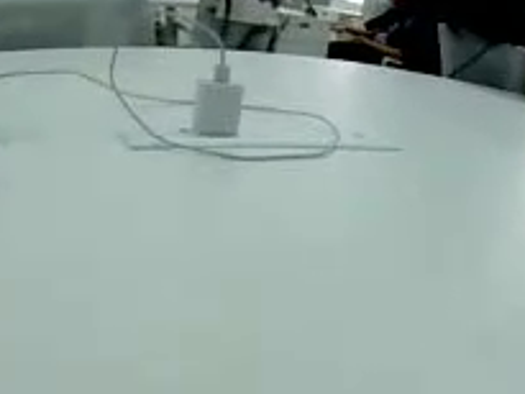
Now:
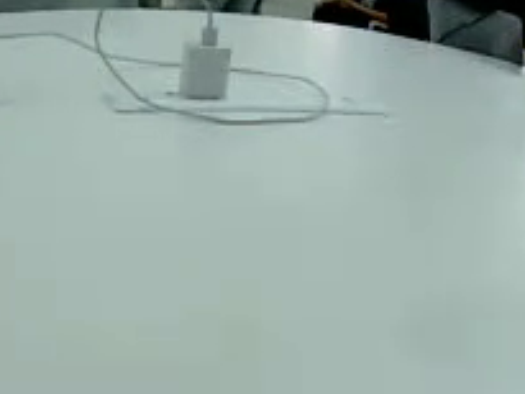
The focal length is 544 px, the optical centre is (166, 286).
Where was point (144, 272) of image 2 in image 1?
[156, 302]
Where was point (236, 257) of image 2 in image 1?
[247, 287]
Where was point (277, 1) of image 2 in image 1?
[292, 38]
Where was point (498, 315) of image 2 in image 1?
[506, 342]
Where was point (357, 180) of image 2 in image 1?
[367, 213]
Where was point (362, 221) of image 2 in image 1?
[372, 252]
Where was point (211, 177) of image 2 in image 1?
[223, 211]
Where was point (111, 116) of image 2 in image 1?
[126, 151]
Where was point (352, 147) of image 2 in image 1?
[363, 180]
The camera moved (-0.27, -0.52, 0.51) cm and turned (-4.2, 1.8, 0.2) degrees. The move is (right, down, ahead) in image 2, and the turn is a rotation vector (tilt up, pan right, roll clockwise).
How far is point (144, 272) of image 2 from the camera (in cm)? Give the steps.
In image 1: (156, 302)
Lens distortion: small
Without the rotation = (156, 302) rotated by (4.2, -1.8, -0.2) degrees = (139, 262)
Disparity in y = 262 - 272 = -10 px
Pixels from centre = 262 - 286 = -24 px
Depth = (focal length * move down - pixels from centre * move ahead) / disparity = (544 * (-0.52) - (-24) * 0.51) / (-10) = (-282.88 - (-12.24)) / (-10) = -270.64 / (-10) = 27.1 cm
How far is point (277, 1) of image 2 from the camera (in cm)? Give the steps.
In image 1: (292, 38)
Lens distortion: too large to triangulate
Estimated depth: about 322.2 cm
